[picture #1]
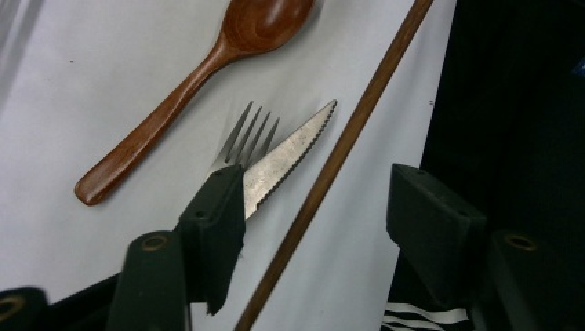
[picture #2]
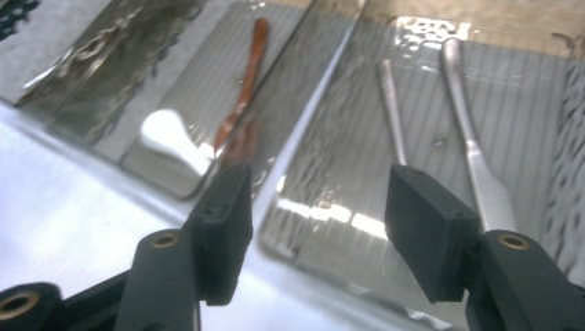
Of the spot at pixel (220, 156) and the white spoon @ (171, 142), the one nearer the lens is the spot at pixel (220, 156).
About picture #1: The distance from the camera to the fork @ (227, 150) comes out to 6.7 in.
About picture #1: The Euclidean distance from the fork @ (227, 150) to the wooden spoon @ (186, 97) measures 1.5 in.
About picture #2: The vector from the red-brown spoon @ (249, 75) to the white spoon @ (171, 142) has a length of 3.8 in.
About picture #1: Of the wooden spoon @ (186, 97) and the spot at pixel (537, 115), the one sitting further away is the spot at pixel (537, 115).
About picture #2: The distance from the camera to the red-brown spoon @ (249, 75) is 11.3 in.
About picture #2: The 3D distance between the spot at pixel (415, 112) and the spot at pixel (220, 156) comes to 6.5 in.
